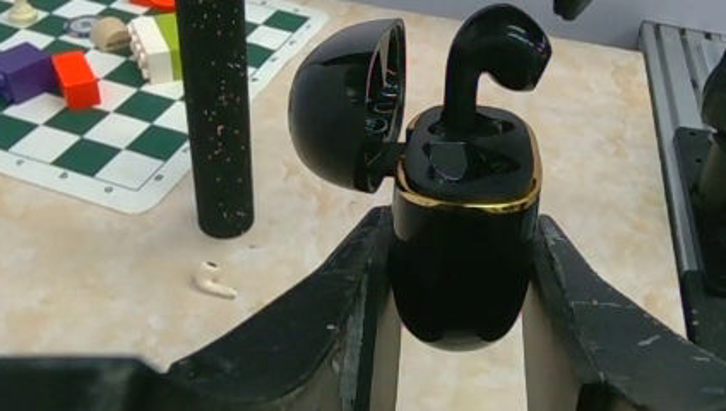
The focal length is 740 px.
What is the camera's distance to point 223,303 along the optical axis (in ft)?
1.628

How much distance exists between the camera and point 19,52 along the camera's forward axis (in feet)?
2.094

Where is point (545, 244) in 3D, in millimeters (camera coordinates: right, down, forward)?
(30, 6, 118)

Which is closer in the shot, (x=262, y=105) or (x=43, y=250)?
(x=43, y=250)

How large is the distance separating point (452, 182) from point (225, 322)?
0.398m

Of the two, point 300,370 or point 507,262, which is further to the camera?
point 507,262

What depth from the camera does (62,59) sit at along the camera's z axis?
2.105ft

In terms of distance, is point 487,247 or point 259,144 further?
point 259,144

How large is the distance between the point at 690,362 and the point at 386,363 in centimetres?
5.0

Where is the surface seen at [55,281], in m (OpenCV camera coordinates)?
(-0.193, 0.047, 0.505)

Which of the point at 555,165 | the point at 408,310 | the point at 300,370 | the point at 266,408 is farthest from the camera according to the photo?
the point at 555,165

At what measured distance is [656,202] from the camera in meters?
0.585

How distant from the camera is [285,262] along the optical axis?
52.2 cm

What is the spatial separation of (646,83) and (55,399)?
2.490ft

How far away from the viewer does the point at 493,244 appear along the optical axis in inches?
4.21

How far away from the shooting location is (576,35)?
835 millimetres

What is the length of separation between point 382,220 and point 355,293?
38 mm

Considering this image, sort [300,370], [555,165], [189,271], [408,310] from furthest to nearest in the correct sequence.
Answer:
[555,165] > [189,271] > [408,310] > [300,370]

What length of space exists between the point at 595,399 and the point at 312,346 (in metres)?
0.033

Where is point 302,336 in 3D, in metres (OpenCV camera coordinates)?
(-0.007, 0.015, 0.089)

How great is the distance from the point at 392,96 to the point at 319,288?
3.8 centimetres

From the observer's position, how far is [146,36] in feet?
2.181

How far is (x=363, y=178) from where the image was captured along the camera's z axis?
0.360ft
